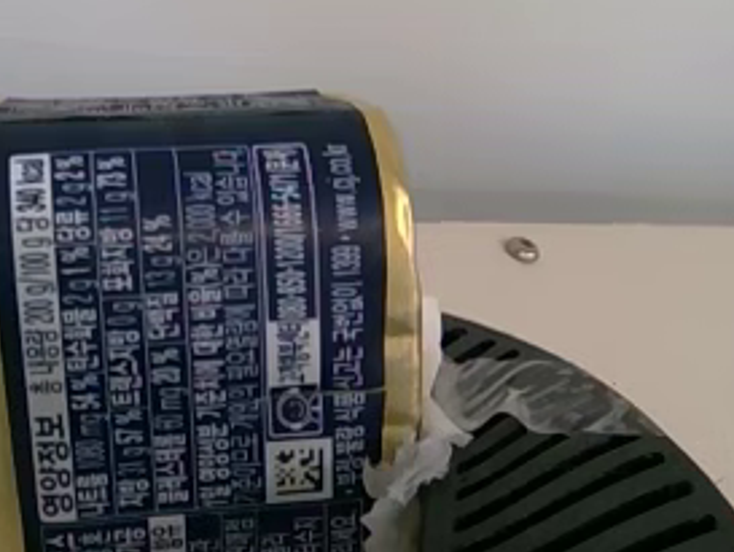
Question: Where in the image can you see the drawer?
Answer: drawer not visible

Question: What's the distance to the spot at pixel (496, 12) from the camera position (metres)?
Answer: 0.413 m

